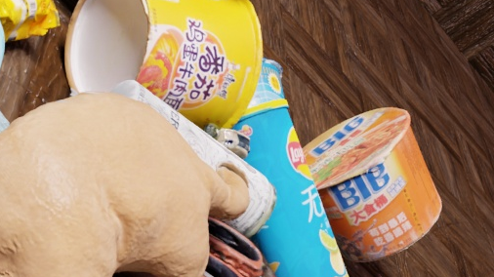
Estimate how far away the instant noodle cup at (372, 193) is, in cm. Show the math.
Edges: (349, 118), (402, 250)
Real size: about 15.2 cm
Size in pixels = sqrt((402 - 349)^2 + (250 - 118)^2) = 142 px
Focal length: about 900 px
Depth = focal length * real size / size in pixels = 900 * 15.2 / 142 = 96.3 cm
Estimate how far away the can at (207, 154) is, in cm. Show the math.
Edges: (131, 79), (261, 228)
Real size: about 14.7 cm
Size in pixels = sqrt((261 - 131)^2 + (228 - 79)^2) = 198 px
Depth = focal length * real size / size in pixels = 900 * 14.7 / 198 = 66.8 cm
